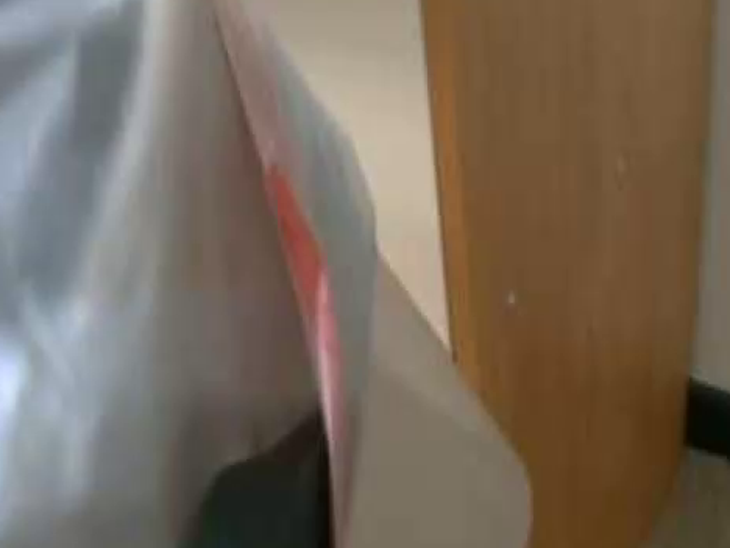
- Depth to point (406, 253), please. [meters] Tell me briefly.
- Point (406, 253) sits 0.350 m from the camera.
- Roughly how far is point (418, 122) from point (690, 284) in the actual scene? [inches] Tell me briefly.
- Straight-line distance, point (418, 122) to point (690, 284): 14.9 in.
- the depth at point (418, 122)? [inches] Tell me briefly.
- In this image, the depth of point (418, 122) is roughly 12.5 in.
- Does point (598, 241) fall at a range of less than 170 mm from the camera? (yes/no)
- no
